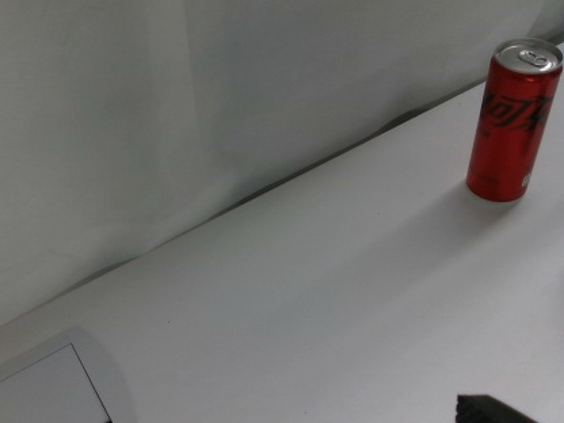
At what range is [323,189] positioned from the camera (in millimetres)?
589

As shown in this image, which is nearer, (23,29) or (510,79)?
(23,29)

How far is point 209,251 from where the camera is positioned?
0.555 meters

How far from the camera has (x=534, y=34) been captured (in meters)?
0.759

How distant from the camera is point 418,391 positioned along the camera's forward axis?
449 mm

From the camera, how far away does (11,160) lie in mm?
416

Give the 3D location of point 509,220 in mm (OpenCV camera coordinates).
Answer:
(194, 8, 540)

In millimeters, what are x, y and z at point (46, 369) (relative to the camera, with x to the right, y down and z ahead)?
(-190, 128, 486)

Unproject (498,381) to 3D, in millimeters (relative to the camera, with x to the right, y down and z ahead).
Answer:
(154, 122, 448)

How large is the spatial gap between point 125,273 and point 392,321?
23.8 cm

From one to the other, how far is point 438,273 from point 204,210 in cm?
21.8

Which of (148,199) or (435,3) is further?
(435,3)

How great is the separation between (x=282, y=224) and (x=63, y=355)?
222 millimetres

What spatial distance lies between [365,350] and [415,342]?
0.126ft

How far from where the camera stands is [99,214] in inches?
19.65

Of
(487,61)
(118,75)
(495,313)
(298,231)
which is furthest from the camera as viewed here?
(487,61)

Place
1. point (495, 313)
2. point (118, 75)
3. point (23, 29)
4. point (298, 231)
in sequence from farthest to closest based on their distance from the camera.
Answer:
point (298, 231)
point (495, 313)
point (118, 75)
point (23, 29)

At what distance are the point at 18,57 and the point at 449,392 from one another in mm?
369

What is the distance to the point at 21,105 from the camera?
0.395 meters

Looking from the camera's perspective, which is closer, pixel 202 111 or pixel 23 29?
pixel 23 29

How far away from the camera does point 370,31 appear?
576 millimetres

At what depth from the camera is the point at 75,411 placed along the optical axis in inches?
18.15

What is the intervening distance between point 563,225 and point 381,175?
159mm
